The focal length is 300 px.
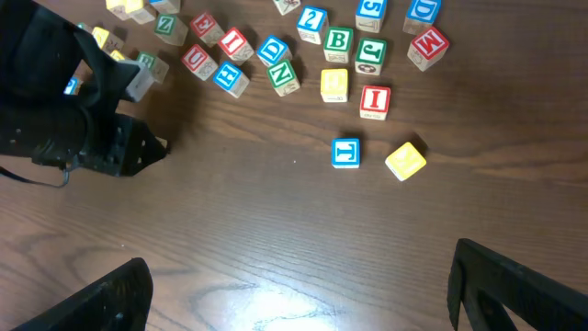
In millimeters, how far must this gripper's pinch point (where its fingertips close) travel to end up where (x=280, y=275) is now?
286

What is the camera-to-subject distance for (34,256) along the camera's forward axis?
1.482 ft

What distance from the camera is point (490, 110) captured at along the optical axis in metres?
0.331

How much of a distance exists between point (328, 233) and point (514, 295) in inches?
11.49

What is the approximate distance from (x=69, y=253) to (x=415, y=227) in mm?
485

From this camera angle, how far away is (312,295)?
0.350m

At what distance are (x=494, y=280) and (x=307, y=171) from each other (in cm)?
29.8

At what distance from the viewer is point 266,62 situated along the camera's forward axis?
370 millimetres

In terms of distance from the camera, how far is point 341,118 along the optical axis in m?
0.368

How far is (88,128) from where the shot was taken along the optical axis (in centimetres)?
29.2

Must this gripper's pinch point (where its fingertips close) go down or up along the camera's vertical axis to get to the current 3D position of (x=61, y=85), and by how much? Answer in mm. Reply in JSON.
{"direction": "up", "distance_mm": 101}

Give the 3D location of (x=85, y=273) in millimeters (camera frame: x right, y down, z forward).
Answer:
(-297, 158, 427)

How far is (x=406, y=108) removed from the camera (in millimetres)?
352

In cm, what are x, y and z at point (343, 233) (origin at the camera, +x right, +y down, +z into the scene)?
(6.1, 8.1, 35.1)

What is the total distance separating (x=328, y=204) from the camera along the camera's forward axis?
1.179 feet

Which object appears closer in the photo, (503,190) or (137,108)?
(503,190)

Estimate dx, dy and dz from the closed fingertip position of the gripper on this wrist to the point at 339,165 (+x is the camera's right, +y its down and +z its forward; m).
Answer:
(0.054, -0.034, 0.238)

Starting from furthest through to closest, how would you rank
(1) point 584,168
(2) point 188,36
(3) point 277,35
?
(2) point 188,36 → (3) point 277,35 → (1) point 584,168

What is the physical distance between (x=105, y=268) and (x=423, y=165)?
1.452 feet

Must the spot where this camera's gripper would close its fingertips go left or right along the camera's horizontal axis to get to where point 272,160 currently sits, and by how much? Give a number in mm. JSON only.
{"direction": "left", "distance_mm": 24}

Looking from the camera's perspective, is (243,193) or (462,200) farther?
(243,193)

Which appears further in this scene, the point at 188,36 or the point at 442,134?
the point at 188,36

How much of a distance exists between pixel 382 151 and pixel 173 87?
305 mm

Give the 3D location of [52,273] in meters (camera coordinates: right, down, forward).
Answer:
(-0.355, 0.163, 0.440)

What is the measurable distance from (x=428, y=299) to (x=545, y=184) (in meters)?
0.172

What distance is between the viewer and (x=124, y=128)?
1.016ft

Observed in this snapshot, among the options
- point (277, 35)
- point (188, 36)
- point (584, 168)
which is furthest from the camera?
point (188, 36)
